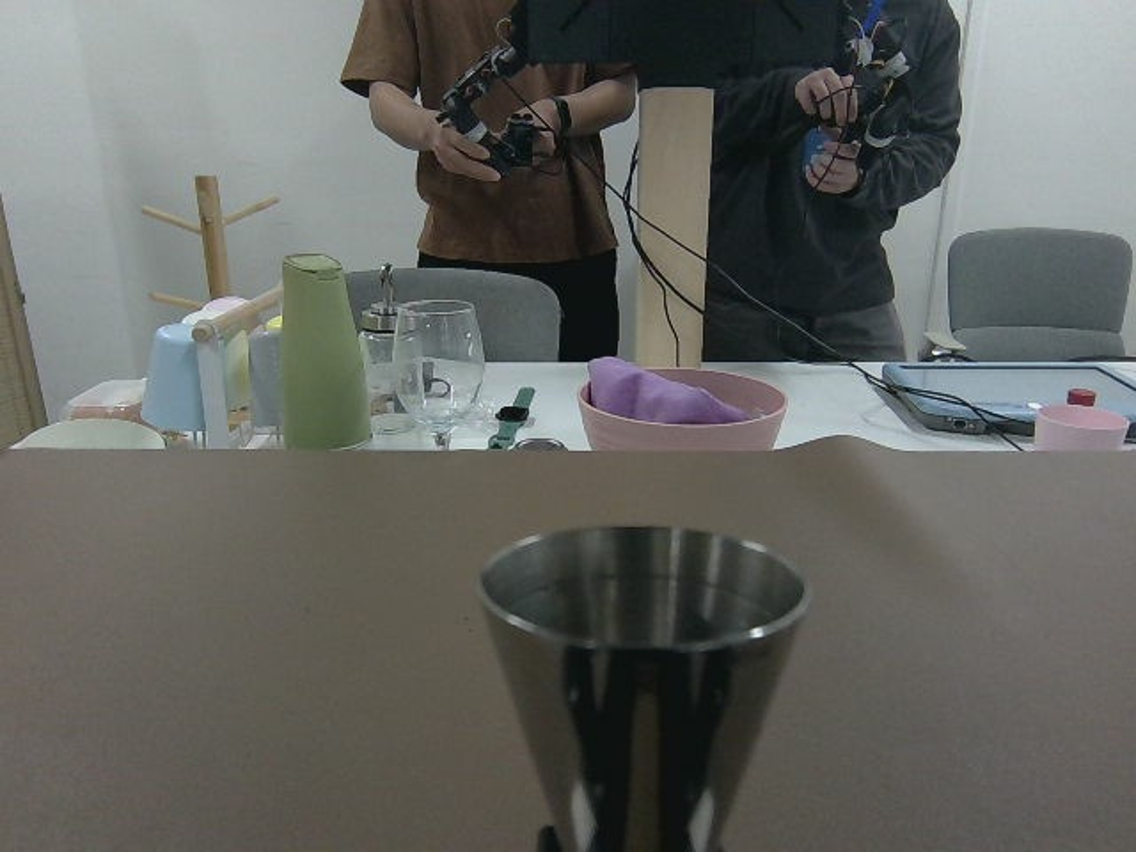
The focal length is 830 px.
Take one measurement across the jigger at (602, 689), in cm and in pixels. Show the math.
True span ≈ 6.0 cm
Edge pixels: (510, 689), (773, 689)
Span in the image = 773 - 510 = 263 px
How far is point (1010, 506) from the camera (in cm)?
51.4
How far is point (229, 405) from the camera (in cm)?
74.2
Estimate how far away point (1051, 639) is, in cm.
37.6
